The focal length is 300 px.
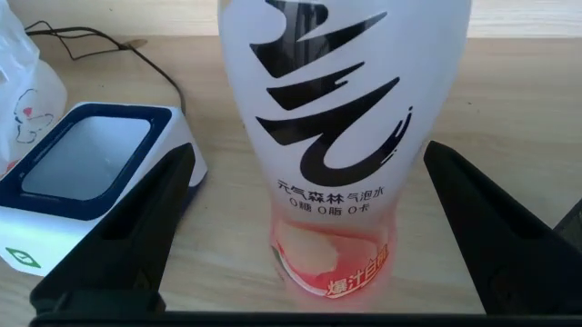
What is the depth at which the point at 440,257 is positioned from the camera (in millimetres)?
159

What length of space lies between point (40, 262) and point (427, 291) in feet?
0.68

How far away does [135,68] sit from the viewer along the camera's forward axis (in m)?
0.37

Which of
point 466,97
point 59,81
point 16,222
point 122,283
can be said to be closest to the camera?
point 122,283

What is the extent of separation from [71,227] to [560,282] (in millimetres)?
187

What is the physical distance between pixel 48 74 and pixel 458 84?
16.98 inches

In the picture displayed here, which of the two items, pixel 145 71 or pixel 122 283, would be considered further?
pixel 145 71

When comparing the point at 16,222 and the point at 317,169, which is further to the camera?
the point at 16,222

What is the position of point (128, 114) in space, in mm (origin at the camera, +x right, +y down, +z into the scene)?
(-108, -33, 198)

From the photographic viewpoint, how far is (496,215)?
0.08 m

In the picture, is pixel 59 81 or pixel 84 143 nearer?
pixel 84 143

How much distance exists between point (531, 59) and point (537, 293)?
30.8 cm

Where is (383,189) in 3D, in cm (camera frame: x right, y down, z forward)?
(3.0, 0.8, 9.6)

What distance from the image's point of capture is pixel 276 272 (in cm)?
17.4

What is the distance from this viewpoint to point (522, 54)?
291 mm

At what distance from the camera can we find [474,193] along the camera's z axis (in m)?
0.09

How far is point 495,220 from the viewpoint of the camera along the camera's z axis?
0.269 ft

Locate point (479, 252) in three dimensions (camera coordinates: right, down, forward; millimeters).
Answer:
(56, 27, 88)

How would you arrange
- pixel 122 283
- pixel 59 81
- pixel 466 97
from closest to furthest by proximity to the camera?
1. pixel 122 283
2. pixel 466 97
3. pixel 59 81

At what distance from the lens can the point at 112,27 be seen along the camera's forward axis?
0.44m

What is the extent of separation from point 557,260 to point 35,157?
24.2 centimetres

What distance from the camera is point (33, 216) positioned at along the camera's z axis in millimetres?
152

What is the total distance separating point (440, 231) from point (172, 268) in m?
0.17
